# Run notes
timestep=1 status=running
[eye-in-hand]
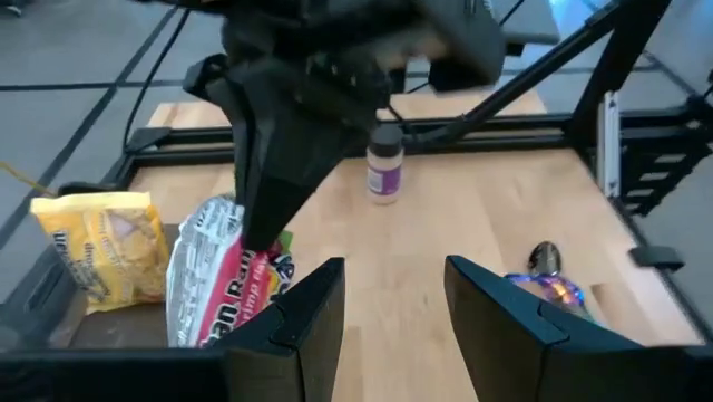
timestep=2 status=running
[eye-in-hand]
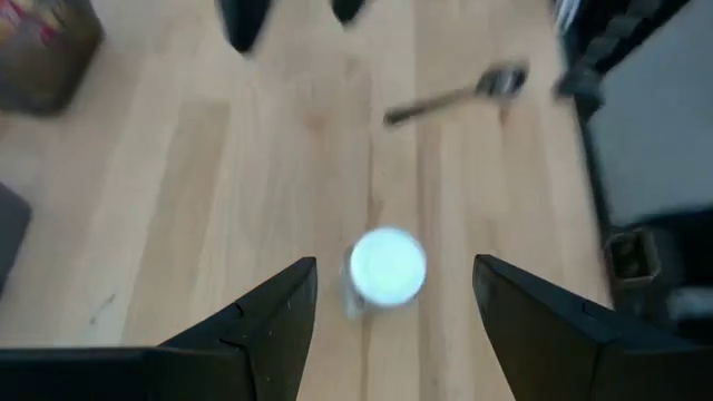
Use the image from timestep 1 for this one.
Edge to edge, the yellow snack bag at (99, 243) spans 10 cm.
